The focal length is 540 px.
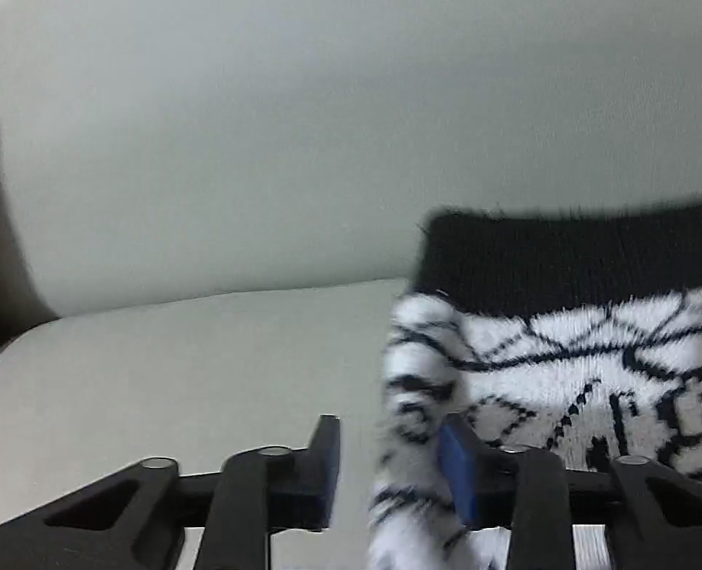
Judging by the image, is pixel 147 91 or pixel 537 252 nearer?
pixel 537 252

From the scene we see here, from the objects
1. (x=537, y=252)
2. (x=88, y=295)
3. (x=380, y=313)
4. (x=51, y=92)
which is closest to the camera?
(x=537, y=252)

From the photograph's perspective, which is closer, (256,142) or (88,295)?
(256,142)

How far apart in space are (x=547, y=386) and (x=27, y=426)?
34.5cm

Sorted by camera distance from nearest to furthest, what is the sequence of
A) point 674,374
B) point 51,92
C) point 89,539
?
point 89,539 < point 674,374 < point 51,92

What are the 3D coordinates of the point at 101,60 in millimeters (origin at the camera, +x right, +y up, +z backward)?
(-174, 156, -325)

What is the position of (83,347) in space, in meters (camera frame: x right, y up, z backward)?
(-0.204, -0.046, -0.375)

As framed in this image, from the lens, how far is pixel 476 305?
227mm

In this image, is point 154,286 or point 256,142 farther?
point 154,286

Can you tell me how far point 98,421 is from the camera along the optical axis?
0.308 meters

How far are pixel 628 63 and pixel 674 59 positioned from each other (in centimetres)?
2.6

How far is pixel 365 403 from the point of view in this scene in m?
0.248

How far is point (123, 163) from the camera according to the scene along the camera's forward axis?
1.160 feet

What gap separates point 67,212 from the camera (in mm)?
390

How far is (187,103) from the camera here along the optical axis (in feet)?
1.050

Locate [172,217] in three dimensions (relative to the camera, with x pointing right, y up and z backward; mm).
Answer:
(-123, 47, -359)

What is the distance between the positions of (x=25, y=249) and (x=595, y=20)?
1.538ft

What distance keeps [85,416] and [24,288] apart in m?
0.208

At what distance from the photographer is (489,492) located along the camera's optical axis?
9.3 centimetres

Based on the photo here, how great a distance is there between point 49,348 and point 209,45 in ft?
0.888

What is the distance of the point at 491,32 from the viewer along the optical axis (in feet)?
0.828

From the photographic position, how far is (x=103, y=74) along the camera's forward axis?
329 mm

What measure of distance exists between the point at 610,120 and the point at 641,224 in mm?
67
